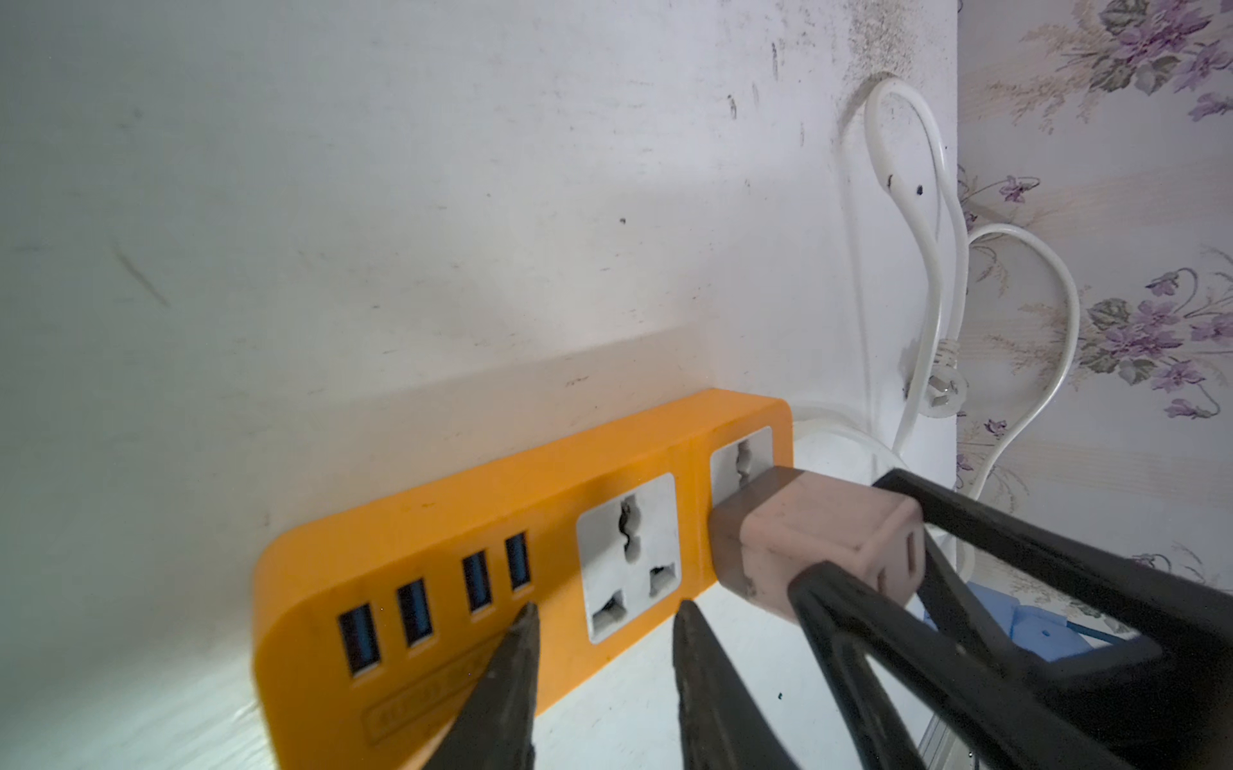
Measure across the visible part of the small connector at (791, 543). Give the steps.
Physical span ≈ 6.1 cm
Endpoints: (709, 523), (922, 576)
Span in pixels = √((922 − 709)² + (576 − 523)²) = 219 px
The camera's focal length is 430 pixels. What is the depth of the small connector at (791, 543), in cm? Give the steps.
Depth = focal length × physical span ÷ span in pixels = 430 × 6.1 ÷ 219 = 12.0 cm
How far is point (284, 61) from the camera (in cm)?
8.9
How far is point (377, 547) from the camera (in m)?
0.085
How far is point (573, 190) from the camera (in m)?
0.131
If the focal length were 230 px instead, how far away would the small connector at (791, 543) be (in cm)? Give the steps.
Depth = focal length × physical span ÷ span in pixels = 230 × 6.1 ÷ 219 = 6.4 cm
